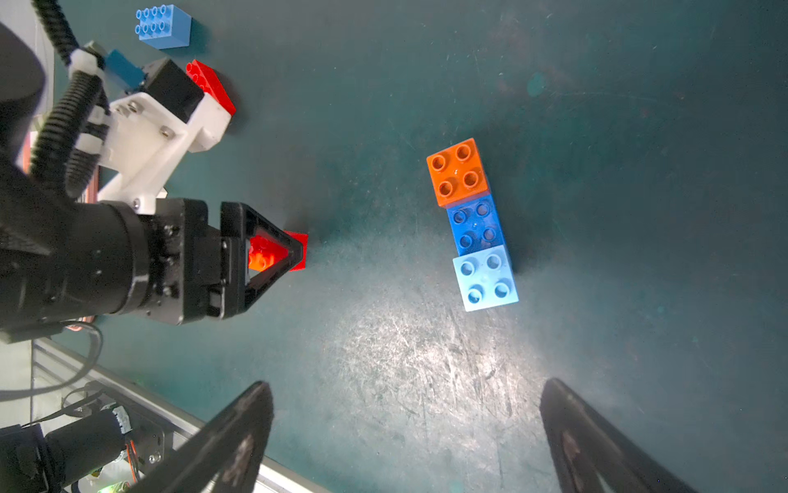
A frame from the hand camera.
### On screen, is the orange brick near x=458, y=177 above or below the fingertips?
Above

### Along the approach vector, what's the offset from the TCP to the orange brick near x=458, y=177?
Approx. 0.111 m

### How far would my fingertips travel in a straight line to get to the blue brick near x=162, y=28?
Approx. 0.447 m

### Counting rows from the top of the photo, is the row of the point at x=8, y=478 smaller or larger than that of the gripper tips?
Larger

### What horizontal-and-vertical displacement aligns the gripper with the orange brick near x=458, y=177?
0.038 m to the right, then 0.045 m up

